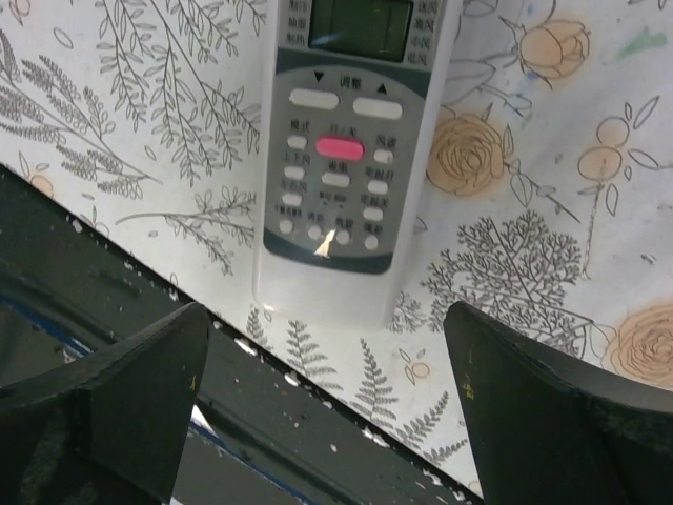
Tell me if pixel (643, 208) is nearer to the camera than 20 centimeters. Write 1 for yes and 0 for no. 1
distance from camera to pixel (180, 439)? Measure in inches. 4.7
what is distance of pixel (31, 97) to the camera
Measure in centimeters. 16.8
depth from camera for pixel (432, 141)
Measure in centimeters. 13.8
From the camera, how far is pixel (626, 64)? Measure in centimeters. 13.3
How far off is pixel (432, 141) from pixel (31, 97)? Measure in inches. 5.9
